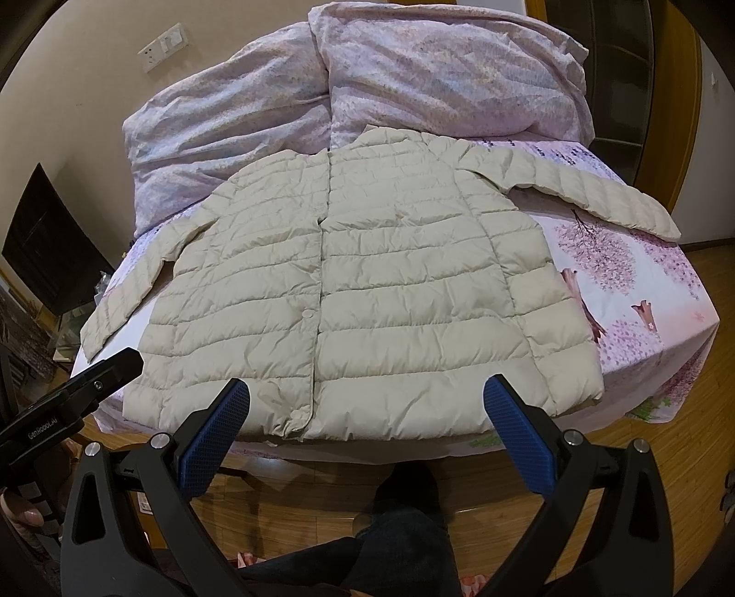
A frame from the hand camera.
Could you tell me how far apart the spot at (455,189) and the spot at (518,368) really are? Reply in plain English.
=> Measured point to point, the spot at (455,189) and the spot at (518,368) are 0.256 m apart.
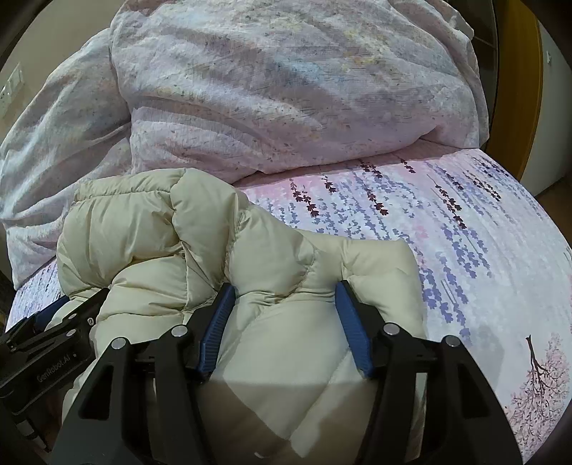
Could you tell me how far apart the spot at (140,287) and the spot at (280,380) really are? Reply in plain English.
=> Measured point to point, the spot at (140,287) and the spot at (280,380) are 0.086 m apart.
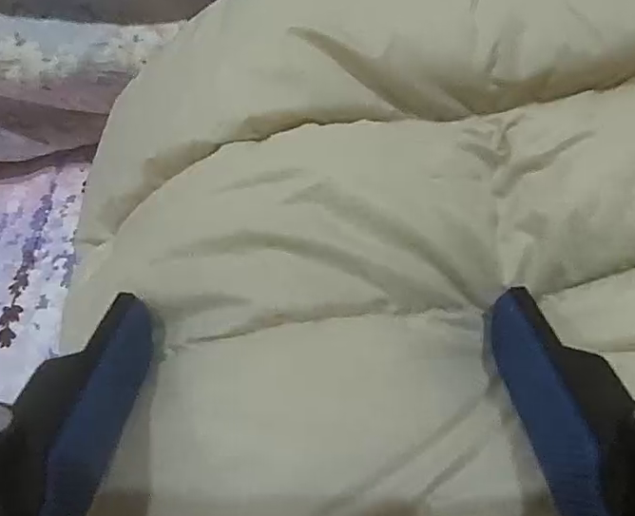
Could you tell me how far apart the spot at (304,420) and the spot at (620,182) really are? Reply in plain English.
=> Measured point to point, the spot at (304,420) and the spot at (620,182) are 0.078 m apart.
